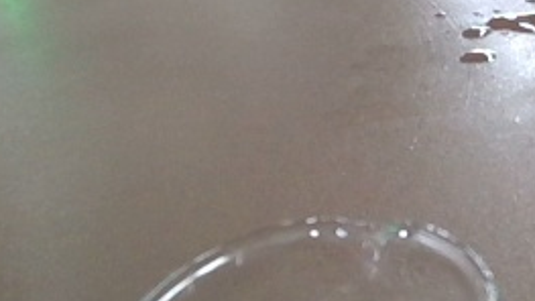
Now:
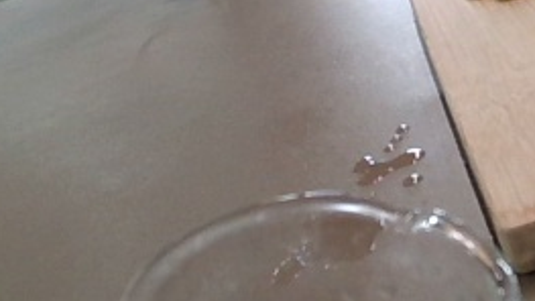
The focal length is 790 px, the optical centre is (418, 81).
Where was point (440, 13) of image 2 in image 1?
out of view
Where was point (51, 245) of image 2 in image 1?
[274, 7]
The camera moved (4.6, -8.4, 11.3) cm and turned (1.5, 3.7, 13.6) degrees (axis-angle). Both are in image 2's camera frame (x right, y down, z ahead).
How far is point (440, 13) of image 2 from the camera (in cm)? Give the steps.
Same point in image 1: out of view, so can't triangulate
Estimated depth ≈ 44.5 cm
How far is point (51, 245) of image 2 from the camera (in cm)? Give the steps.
Same point in image 1: (274, 7)
Lens distortion: small
With the camera's turn undone = (274, 7) rotated by (-1.5, -3.7, -13.6) degrees = (210, 69)
Disparity in y = 69 - 245 = -176 px
Pixels from centre = 69 - 81 = -12 px
Depth = (focal length · move down - pixels from centre · move ahead) / disparity = (790 · (-8.4) - (-12) · 11.3) / (-176) = (-6636 - (-135.6)) / (-176) = -6500.4 / (-176) = 36.9 cm
